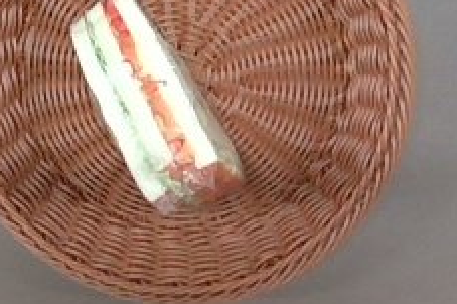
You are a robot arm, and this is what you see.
| depth reading for the reddish-brown wicker basket at <31, 218> (cm) | 51.7 |
| sandwich wedge pixel | <158, 103> |
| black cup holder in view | No. |
